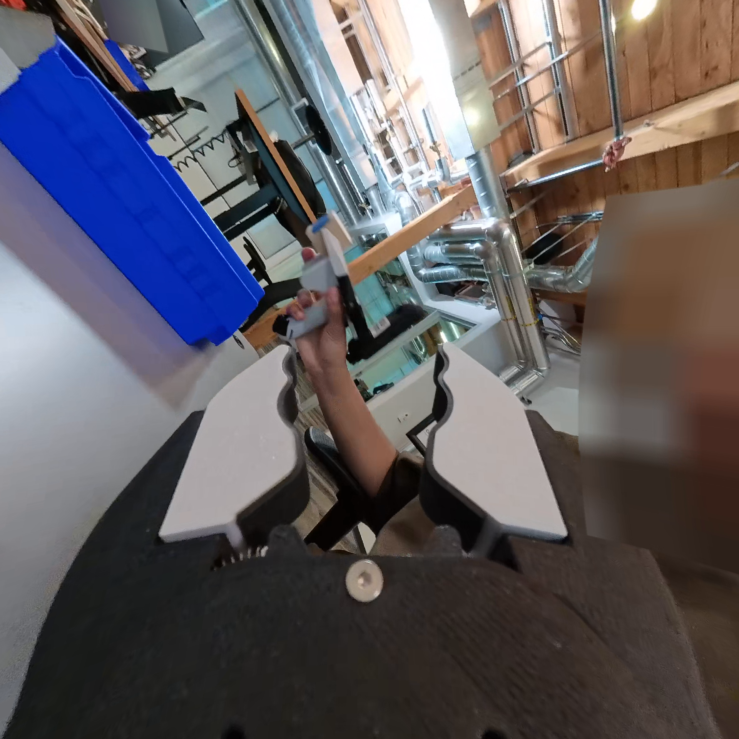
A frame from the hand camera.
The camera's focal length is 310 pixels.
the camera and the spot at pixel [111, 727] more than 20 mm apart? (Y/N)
Y
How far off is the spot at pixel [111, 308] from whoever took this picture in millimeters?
282 mm
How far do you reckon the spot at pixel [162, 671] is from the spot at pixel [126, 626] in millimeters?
12 mm
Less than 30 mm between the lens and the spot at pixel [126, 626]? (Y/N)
N
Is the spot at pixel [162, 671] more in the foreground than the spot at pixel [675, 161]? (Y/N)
Y
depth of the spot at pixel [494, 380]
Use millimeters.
103 mm
